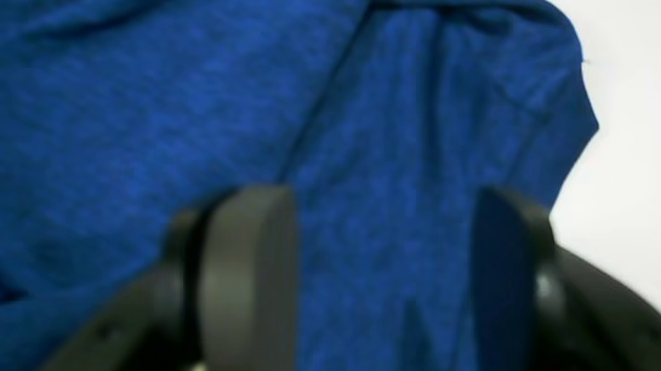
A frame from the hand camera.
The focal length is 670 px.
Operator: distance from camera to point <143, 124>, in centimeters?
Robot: 18.7
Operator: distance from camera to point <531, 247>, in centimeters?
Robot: 8.7
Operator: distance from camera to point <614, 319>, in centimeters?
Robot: 7.7
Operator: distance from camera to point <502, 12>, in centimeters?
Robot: 18.3
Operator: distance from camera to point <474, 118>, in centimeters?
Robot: 18.7
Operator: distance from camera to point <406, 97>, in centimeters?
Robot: 18.6
